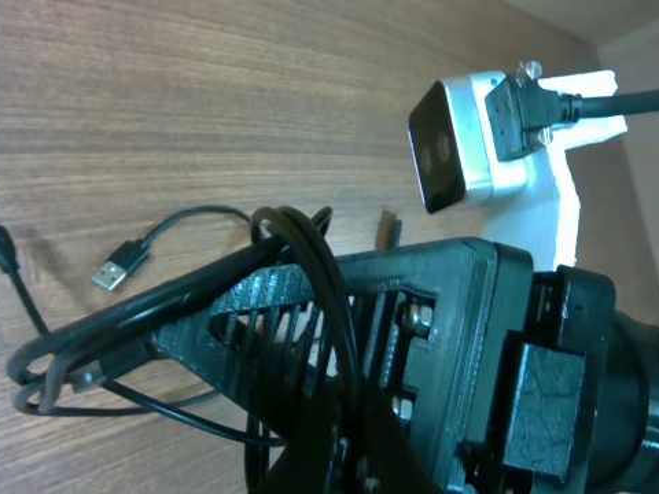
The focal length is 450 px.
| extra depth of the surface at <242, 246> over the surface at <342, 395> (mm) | 213 |
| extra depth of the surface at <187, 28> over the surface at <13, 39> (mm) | 61 |
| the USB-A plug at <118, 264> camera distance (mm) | 252 |
